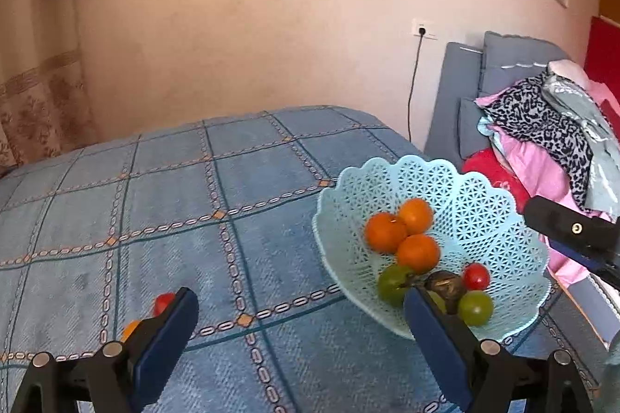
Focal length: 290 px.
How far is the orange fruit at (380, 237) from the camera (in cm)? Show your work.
Actual size ≈ 3.6 cm
Edges: (372, 249), (396, 217)
Size in the image = √((396 - 372)² + (249 - 217)²) = 40 px
Distance from the camera = focal length · actual size / size in the image = 290 · 3.6 / 40 = 26.1 cm
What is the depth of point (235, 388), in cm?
16.6
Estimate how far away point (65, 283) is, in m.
0.206
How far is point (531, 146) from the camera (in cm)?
93.7
